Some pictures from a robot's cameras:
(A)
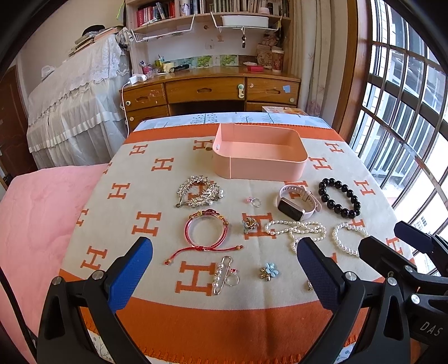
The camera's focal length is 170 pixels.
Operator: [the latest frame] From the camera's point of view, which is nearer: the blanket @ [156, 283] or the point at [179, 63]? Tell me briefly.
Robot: The blanket @ [156, 283], it seems.
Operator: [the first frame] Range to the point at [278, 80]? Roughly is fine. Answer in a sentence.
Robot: I'd say 0.83 m.
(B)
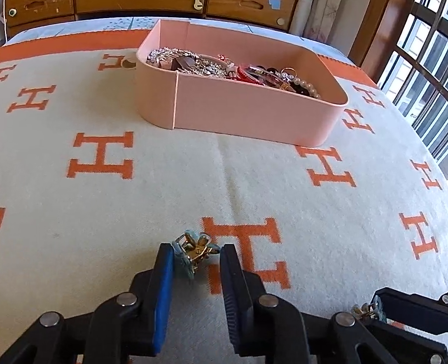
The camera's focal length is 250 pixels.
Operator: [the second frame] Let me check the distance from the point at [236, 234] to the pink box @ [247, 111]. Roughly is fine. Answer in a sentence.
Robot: They're about 0.09 m apart.
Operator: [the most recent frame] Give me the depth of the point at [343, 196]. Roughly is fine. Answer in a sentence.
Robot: I'd say 0.18 m.
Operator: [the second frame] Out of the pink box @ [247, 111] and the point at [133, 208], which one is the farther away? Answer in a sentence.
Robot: The pink box @ [247, 111] is further away.
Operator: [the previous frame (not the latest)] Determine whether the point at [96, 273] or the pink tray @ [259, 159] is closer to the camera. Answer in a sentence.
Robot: That's the point at [96, 273].
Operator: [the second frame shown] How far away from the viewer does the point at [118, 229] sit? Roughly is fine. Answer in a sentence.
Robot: The depth is 0.13 m.
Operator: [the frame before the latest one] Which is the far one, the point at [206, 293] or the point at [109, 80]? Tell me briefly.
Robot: the point at [109, 80]
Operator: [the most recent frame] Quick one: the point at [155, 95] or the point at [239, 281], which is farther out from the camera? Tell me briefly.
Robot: The point at [155, 95], by depth.
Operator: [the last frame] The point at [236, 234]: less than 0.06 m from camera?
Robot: No
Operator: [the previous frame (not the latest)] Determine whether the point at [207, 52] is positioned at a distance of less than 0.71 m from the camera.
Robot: No
